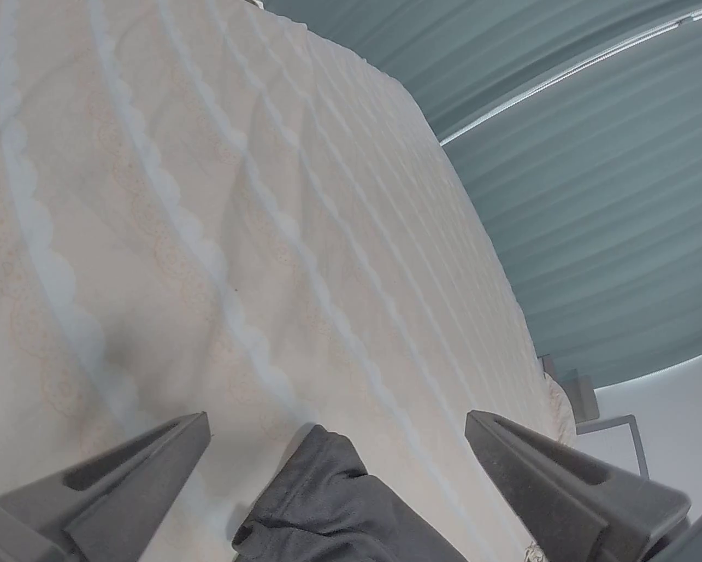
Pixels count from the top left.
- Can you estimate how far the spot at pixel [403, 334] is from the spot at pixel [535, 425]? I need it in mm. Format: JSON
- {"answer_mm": 813}
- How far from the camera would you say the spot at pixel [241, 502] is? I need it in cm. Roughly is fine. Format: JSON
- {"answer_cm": 12}
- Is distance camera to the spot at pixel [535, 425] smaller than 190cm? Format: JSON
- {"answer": true}
